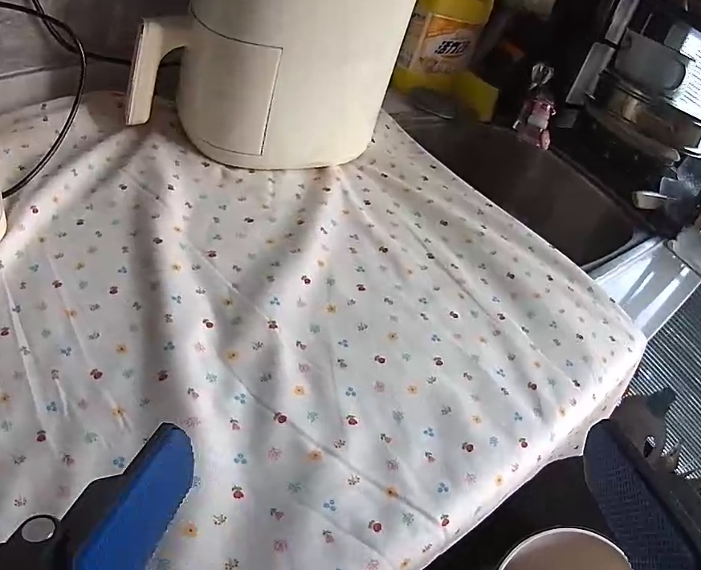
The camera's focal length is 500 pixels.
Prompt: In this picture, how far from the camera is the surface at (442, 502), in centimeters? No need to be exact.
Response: 28 centimeters

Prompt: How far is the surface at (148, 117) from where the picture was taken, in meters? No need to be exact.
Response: 0.46 meters

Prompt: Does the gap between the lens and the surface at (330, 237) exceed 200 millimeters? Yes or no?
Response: yes

